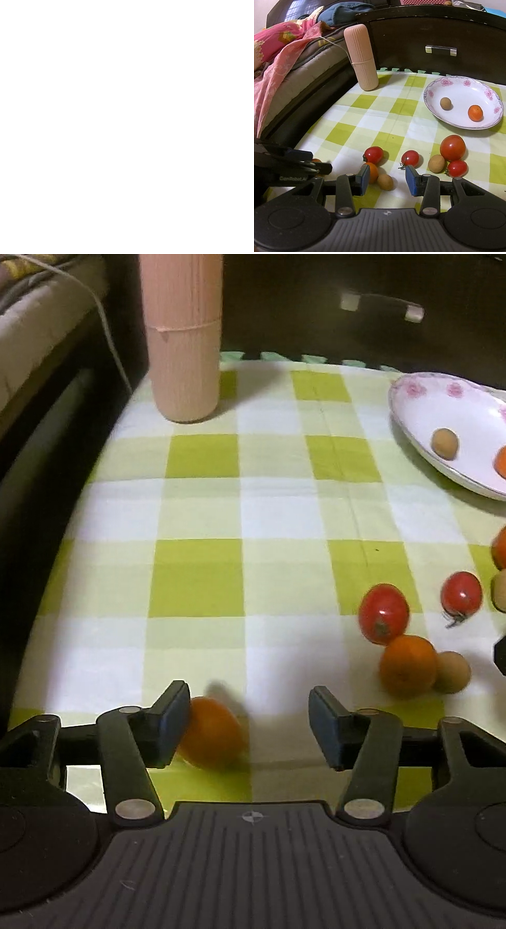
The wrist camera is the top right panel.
Is the pink flowered blanket located at (x=279, y=69) or the floral plate located at (x=461, y=85) the nearer one? Format: JSON -> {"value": "pink flowered blanket"}
Estimate how far from the lens the bed located at (x=295, y=77) is. (in centimeters) Round it. Format: JSON -> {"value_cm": 30}
The pink ribbed cylinder located at (x=360, y=58) and the spot at (x=434, y=65): which is further from the camera? Format: JSON -> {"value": "spot at (x=434, y=65)"}
